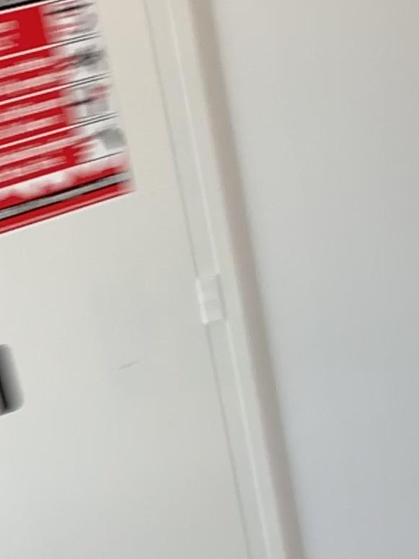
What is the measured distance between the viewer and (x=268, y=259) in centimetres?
151

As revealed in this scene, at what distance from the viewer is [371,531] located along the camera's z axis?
1755mm

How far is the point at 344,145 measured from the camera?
1.50 metres

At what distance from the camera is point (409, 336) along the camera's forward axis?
166cm

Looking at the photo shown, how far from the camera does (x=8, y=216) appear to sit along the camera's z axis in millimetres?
1315

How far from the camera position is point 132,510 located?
5.01 feet

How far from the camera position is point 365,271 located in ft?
5.21

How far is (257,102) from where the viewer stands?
1423mm

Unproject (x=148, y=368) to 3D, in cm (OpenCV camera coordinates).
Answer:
(-7, 11, 147)

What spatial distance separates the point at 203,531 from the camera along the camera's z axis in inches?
62.8
